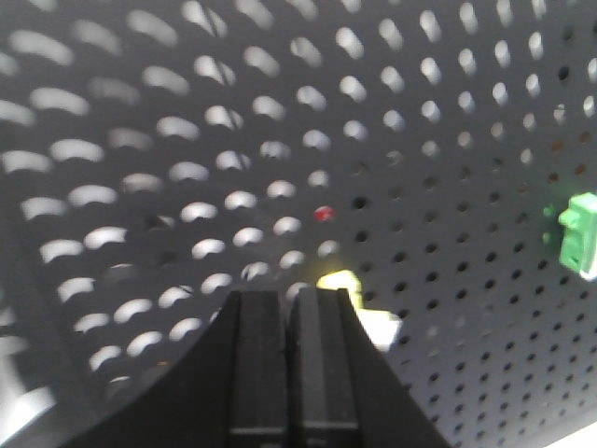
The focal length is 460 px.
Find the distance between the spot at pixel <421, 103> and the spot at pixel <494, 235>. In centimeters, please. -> 8 cm
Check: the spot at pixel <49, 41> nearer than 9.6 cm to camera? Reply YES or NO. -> NO
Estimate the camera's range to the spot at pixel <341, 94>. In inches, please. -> The camera is 7 in from the spot at pixel <341, 94>.
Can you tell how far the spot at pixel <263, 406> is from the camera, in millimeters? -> 73 mm, roughly.
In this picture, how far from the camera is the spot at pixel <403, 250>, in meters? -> Maybe 0.20 m.
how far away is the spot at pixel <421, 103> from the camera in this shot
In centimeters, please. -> The spot at pixel <421, 103> sits about 18 cm away.
